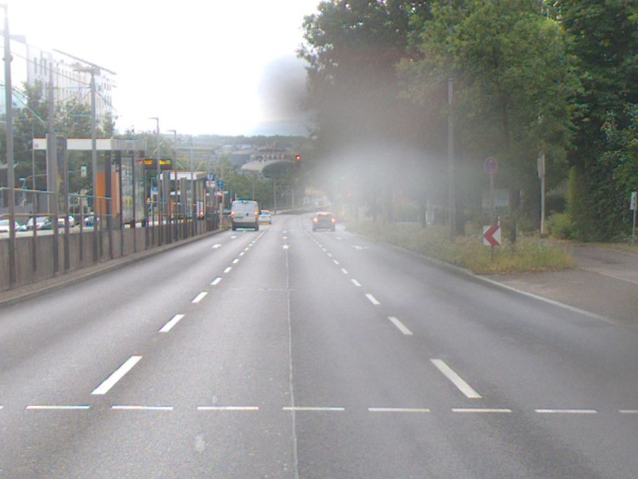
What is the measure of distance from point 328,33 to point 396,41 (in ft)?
8.03

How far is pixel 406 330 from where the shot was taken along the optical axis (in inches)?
698

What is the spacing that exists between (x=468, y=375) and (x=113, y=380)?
11.5 ft

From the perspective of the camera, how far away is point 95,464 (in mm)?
8158

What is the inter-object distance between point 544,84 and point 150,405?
2681 centimetres

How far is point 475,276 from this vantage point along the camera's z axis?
33.0 metres

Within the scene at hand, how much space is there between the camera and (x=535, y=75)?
1402 inches

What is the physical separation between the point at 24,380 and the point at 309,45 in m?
36.6

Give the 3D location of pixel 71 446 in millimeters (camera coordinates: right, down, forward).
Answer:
(-1681, 1338, 8729)

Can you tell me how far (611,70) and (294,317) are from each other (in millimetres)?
31917

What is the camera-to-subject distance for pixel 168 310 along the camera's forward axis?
20.9 meters

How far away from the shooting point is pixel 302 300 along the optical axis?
24.0m

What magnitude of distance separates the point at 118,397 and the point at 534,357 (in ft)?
18.0

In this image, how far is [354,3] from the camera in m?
44.4

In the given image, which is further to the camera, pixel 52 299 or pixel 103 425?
pixel 52 299

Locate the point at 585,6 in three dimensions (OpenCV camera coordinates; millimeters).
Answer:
(10154, -8460, 48827)

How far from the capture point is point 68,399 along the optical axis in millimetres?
10926

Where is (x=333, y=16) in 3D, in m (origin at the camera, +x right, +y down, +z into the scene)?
(0.51, -7.44, 44.68)

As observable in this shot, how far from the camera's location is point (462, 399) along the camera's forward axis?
1105 centimetres
